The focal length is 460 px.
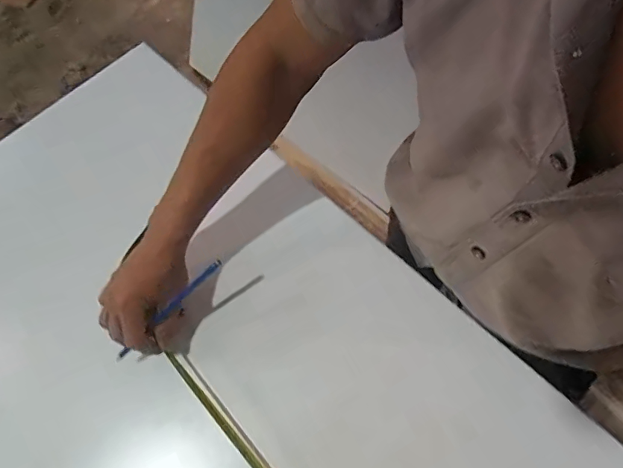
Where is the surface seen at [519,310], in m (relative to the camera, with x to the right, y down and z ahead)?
(0.178, 0.065, 0.397)

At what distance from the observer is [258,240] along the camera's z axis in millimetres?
618

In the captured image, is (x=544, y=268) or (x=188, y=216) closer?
(x=544, y=268)

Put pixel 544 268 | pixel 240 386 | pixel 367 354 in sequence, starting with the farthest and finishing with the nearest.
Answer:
pixel 367 354, pixel 240 386, pixel 544 268

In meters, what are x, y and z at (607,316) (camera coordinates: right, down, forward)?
(0.201, 0.056, 0.316)

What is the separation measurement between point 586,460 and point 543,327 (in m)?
0.255

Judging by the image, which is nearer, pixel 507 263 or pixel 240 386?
pixel 507 263

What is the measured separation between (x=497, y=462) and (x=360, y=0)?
1.754ft

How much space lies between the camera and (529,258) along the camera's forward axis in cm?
34.0

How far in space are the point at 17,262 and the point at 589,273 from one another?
33.60 inches

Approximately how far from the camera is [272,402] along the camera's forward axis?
1.938 ft

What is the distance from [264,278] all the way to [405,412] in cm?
25.9

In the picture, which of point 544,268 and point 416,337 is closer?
point 544,268

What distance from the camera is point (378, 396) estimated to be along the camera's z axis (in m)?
0.626

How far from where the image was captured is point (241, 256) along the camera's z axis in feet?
1.998

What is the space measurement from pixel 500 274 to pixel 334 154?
0.959 ft

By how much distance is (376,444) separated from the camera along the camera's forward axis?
0.597 meters

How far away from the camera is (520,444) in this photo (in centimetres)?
56.6

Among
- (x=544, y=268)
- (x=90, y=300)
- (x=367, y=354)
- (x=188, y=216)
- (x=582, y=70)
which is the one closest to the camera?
(x=582, y=70)

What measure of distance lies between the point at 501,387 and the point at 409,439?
0.139m

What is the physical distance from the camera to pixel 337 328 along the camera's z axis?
2.109 feet

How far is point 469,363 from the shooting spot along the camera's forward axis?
0.633 meters

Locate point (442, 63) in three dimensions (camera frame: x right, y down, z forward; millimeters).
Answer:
(81, -106, 289)
